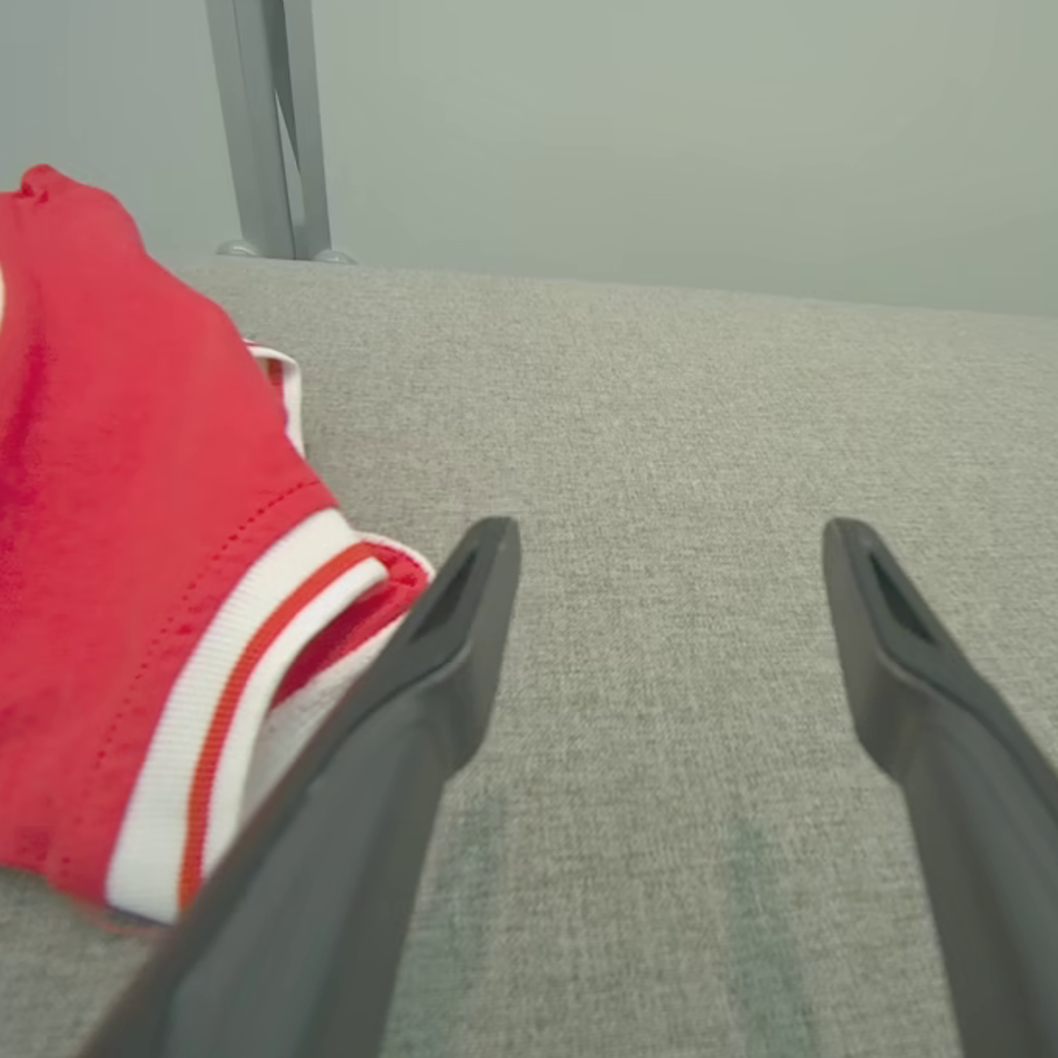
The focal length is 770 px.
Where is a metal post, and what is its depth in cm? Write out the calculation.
Pixel: (262, 120)
Edges: (223, 115), (316, 107)
Size in pixels = √((316 − 223)² + (115 − 107)²) = 93 px
Actual size ≈ 6.1 cm
Distance from the camera = focal length × actual size / size in pixels = 770 × 6.1 / 93 = 50.5 cm
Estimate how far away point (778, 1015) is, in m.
0.114
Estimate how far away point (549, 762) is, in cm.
13.7
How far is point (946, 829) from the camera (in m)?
0.067
